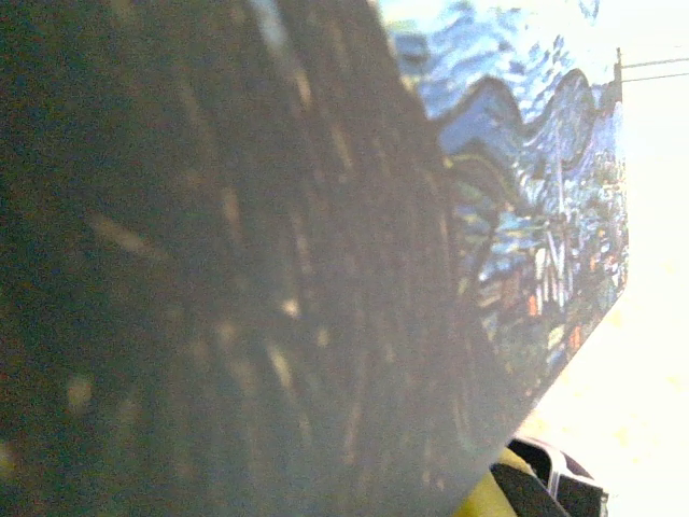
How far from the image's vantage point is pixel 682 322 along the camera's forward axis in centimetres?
51.9

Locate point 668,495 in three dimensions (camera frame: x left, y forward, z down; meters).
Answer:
(-0.387, 0.495, 0.278)

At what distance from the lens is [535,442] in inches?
7.34

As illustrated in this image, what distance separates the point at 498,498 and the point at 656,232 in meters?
0.629

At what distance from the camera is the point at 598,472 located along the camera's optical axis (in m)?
0.518

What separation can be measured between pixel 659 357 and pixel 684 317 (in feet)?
0.190

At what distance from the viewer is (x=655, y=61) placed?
552mm

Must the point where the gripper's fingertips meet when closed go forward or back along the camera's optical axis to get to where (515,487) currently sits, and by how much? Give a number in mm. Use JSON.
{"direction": "back", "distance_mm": 36}

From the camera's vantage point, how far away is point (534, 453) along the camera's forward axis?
0.185 metres

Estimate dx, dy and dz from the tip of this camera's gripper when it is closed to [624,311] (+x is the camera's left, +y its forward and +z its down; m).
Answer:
(-0.367, 0.446, 0.033)

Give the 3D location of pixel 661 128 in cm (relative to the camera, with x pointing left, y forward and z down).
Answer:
(-43.0, 56.0, -17.5)

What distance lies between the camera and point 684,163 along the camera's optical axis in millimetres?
546

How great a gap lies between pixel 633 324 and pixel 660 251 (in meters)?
0.101

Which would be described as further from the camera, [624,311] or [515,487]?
[624,311]

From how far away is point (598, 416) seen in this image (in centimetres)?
52.9

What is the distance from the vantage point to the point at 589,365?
542mm

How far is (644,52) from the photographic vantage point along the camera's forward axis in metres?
0.549

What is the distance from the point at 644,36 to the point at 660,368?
417mm

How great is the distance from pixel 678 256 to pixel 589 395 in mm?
209

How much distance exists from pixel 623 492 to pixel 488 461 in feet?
1.986

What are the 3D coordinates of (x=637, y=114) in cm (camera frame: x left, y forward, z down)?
(-40.7, 57.2, -19.7)
